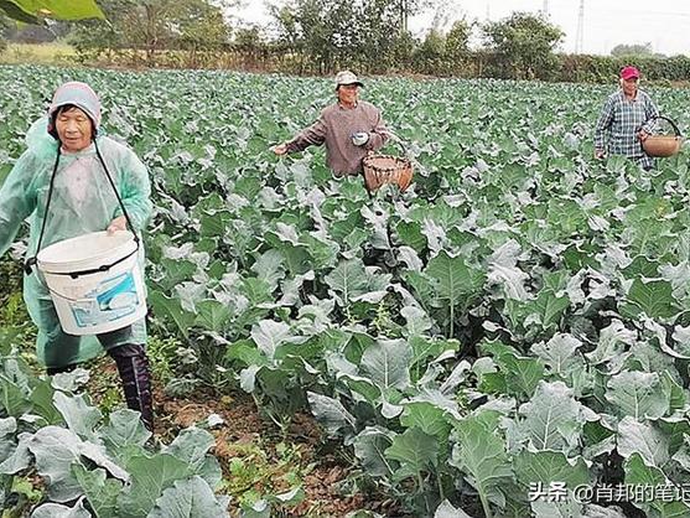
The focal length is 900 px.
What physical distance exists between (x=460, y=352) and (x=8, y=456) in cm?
308

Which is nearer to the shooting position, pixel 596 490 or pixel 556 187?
pixel 596 490

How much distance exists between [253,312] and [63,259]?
3.82 ft

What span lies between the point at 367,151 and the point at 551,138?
4.96 meters

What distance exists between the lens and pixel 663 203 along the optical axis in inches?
260

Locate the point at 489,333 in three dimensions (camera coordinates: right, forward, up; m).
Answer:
(0.81, 5.06, -0.42)

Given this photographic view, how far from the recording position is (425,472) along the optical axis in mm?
3318

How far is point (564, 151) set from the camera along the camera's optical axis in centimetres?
1077

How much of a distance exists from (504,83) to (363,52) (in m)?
10.8

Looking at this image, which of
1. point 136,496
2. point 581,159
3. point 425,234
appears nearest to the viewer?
point 136,496

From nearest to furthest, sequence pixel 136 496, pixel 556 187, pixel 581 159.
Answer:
pixel 136 496 < pixel 556 187 < pixel 581 159

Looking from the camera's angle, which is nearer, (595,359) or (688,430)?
(688,430)

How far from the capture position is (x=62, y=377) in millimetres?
3197

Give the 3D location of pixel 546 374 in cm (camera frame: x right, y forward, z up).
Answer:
(78, 348, -45)

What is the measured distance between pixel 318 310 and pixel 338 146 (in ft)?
11.7

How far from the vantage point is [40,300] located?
4.21 meters

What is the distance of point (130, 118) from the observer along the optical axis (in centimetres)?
1469

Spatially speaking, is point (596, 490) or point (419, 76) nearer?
point (596, 490)

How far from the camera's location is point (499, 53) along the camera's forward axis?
44.1m

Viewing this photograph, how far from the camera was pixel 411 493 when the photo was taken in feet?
10.9

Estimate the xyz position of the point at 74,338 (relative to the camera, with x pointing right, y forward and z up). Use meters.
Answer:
(-1.28, 4.27, -0.38)

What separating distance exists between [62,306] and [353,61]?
4021cm

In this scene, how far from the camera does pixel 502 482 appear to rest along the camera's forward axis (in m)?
2.91
